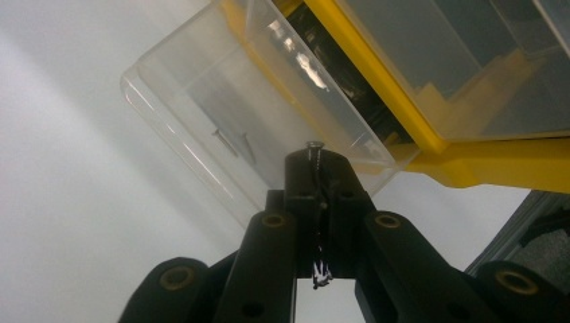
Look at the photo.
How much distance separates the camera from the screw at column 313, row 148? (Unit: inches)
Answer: 4.7
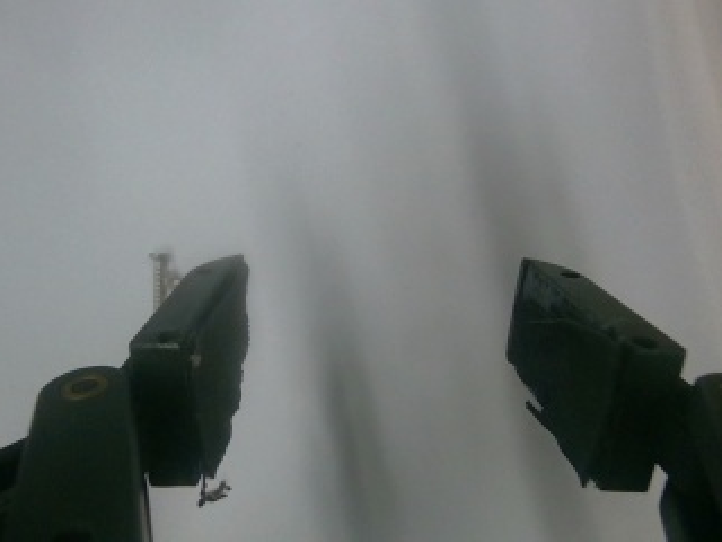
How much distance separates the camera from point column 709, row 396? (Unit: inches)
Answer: 2.5
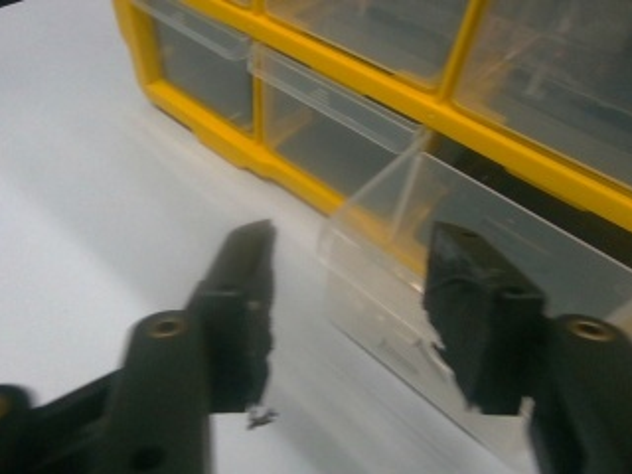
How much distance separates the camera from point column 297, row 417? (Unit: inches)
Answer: 8.8
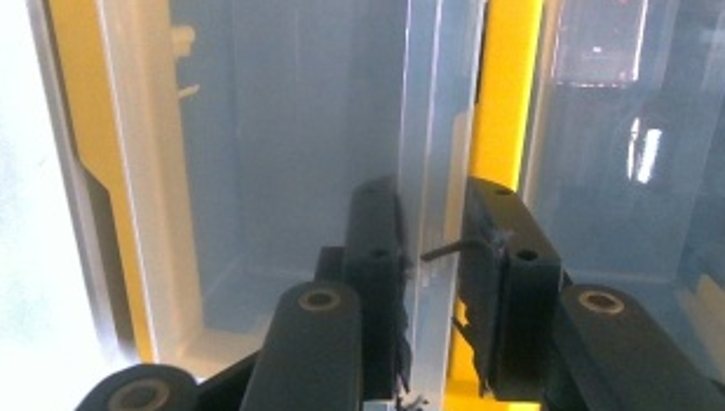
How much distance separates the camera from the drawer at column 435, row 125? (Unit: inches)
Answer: 3.6
